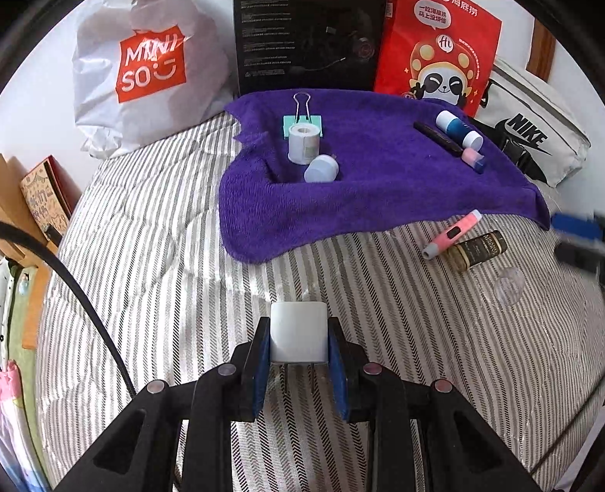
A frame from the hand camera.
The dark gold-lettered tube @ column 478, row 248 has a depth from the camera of 6.2 inches.
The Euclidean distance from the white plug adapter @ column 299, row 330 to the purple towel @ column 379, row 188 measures 4.1 inches.
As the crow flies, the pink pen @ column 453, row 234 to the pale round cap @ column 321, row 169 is 4.5 inches.
